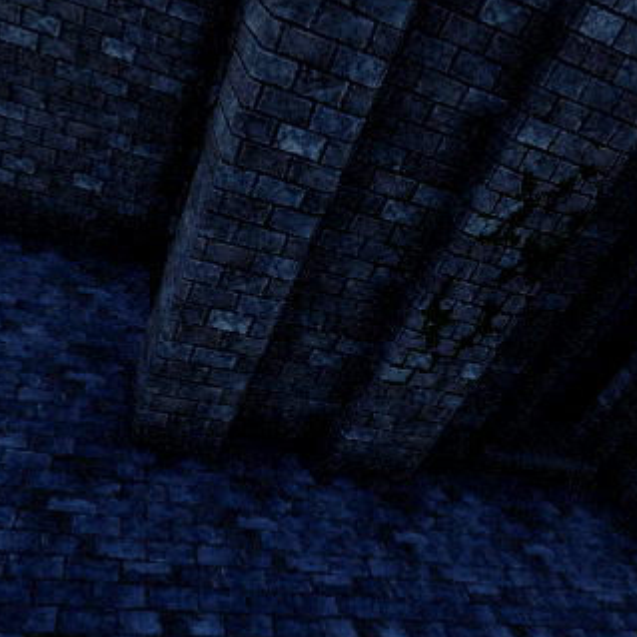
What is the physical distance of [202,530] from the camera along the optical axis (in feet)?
16.4

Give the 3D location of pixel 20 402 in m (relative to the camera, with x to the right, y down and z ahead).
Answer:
(-2.56, 0.72, 5.30)

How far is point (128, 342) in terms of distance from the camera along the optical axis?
21.5 feet

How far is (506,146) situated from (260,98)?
182 cm

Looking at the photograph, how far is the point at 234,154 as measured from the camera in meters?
4.17

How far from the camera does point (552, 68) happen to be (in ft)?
14.4

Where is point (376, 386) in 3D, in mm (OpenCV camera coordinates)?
(493, 605, 5688)

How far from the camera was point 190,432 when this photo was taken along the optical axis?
18.0ft

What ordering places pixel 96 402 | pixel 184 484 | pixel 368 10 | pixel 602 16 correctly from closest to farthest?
pixel 368 10 < pixel 602 16 < pixel 184 484 < pixel 96 402

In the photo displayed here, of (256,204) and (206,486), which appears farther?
(206,486)

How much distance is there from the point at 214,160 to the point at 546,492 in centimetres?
539

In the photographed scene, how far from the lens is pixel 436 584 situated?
18.2ft

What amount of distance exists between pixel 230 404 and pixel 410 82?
9.49ft

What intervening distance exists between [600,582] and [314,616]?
10.8 ft

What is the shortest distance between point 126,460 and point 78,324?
6.13 ft

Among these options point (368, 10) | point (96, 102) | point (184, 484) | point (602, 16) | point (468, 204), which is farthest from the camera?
point (96, 102)

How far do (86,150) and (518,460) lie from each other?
5788 millimetres

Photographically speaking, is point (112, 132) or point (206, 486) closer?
point (206, 486)

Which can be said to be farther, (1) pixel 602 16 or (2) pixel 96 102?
(2) pixel 96 102

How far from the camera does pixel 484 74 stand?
15.0 feet

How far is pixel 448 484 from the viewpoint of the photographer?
6.78 metres

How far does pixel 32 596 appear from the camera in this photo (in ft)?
13.2

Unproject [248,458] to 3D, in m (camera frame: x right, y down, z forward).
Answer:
(-0.66, 1.30, 5.88)
